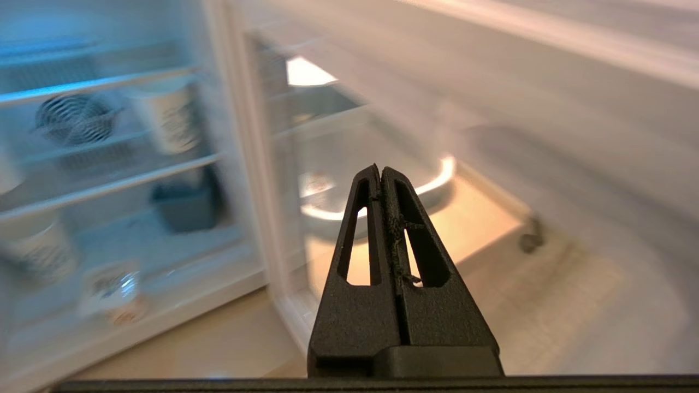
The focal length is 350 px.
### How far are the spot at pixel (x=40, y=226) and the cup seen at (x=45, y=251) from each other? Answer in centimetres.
3.8 centimetres

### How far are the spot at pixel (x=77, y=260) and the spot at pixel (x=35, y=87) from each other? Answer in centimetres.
24.1 centimetres

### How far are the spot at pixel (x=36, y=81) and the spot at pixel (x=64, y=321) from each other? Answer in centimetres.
29.3 centimetres

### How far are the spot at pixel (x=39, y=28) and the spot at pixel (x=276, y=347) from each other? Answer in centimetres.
47.5 centimetres

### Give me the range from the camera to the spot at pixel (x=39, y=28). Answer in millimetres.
399 millimetres

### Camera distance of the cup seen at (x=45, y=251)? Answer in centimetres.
46.4 centimetres

